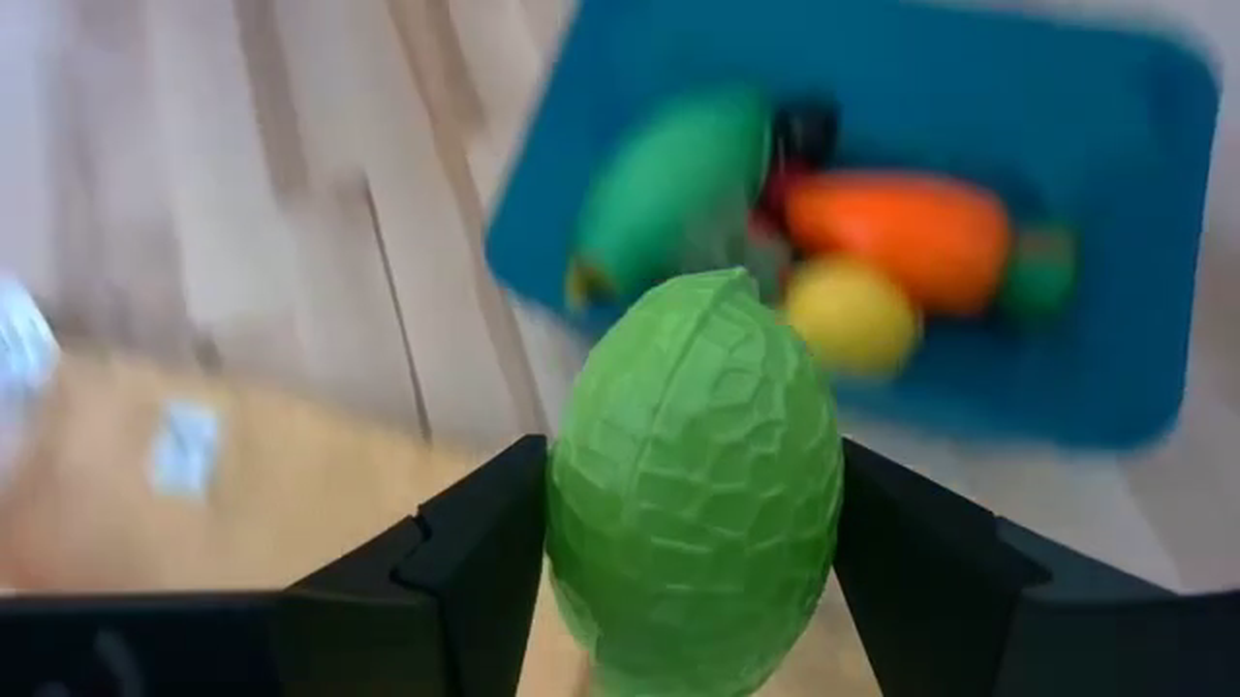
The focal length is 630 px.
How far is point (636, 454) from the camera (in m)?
0.087
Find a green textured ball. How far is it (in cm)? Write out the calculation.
Pixel: (694, 494)
Edge pixels: (551, 483), (841, 483)
Apparent size = 841 − 551 = 290 px
Physical size ≈ 4.3 cm
Depth = focal length × physical size ÷ apparent size = 630 × 4.3 ÷ 290 = 9.3 cm
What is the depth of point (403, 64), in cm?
28.6
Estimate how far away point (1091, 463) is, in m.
0.217
